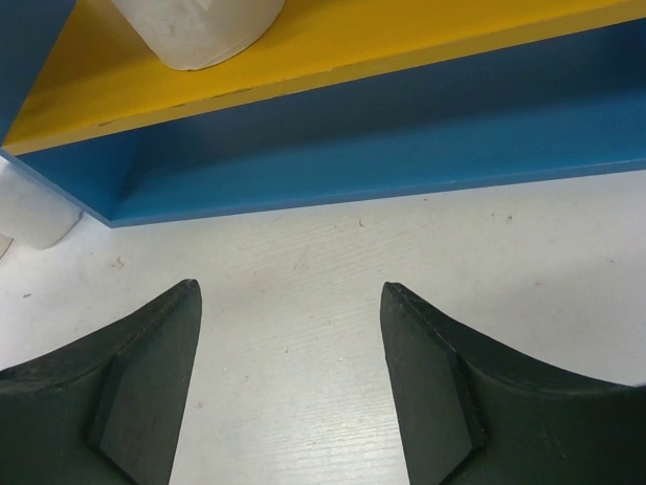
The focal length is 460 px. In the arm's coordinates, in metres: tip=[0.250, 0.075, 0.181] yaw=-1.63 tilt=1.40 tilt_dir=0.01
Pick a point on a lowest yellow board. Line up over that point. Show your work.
Lowest yellow board: at (355, 29)
Spot straight below the gripper: (402, 389)
Offset right in the image ≈ 0.021 m (as if seen from straight overhead; perspective puts the point's pixel left of the landing spot)
Offset up in the image ≈ 0.180 m
Image right, in the arm's axes = (cos(yaw), sin(yaw)) = (cos(-1.63), sin(-1.63)) = (-0.059, -0.998)
Image up, in the arm's axes = (-sin(yaw), cos(yaw)) = (0.998, -0.059)
Move = offset right * image right + offset up * image up = 0.021 * (-0.059, -0.998) + 0.180 * (0.998, -0.059) = (0.178, -0.032) m
New position = tip + move = (0.250, 0.075) + (0.178, -0.032) = (0.428, 0.043) m
Distance to move = sqrt(0.178^2 + (-0.032)^2) = 0.181 m
Already lined up (within 0.02 m)? 0.181 >= 0.02, so no
